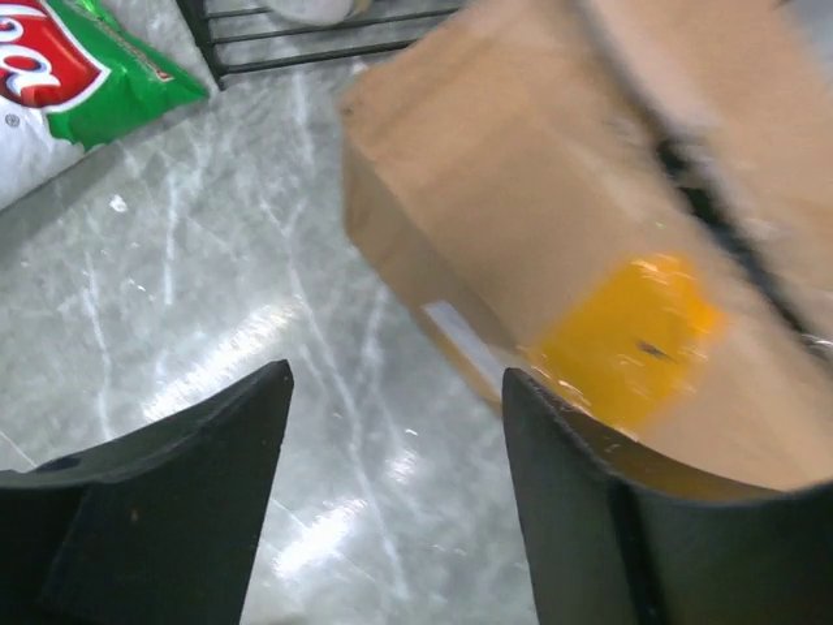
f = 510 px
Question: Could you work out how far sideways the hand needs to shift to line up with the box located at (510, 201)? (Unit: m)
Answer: 0.036 m right.

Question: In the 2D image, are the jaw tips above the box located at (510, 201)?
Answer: No.

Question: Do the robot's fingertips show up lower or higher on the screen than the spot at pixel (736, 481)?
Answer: Higher.

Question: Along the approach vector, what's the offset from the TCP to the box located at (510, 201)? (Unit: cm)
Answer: 5.3 cm.

